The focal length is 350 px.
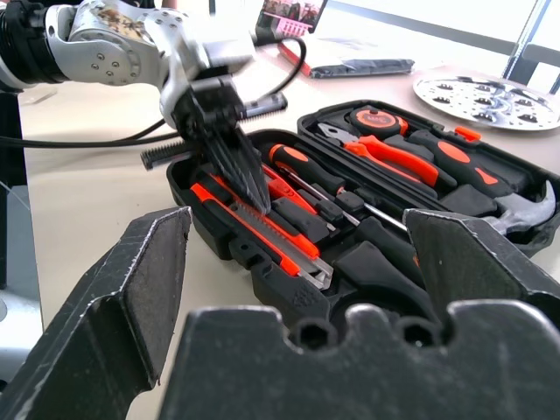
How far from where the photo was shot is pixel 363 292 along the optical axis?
214mm

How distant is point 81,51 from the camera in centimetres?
26.8

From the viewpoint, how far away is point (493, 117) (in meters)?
0.48

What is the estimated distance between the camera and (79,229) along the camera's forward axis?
264 millimetres

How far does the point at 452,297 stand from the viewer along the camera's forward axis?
0.08m

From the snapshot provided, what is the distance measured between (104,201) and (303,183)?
0.17m

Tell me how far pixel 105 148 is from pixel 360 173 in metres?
0.26

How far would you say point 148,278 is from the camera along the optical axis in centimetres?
6.8

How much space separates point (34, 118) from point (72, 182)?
0.16 m

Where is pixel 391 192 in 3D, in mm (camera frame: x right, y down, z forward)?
(93, -12, 280)

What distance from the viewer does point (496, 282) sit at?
0.06 m

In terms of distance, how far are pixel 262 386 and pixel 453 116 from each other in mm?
543

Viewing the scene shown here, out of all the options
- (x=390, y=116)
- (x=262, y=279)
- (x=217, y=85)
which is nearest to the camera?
(x=262, y=279)

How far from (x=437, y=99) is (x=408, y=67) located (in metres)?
0.15

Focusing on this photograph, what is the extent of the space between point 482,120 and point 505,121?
0.03 meters

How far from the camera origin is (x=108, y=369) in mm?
60

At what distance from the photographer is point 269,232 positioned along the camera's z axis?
245 mm

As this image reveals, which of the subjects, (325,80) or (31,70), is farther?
(325,80)

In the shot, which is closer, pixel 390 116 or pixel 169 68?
pixel 169 68

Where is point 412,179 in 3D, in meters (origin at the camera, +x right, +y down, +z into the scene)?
(0.117, -0.024, 0.297)

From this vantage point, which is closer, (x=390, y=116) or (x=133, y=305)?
(x=133, y=305)

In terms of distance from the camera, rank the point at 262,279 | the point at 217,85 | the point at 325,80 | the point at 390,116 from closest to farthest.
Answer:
the point at 262,279 < the point at 217,85 < the point at 390,116 < the point at 325,80

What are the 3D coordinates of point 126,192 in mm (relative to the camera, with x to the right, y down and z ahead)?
(-132, -13, 302)
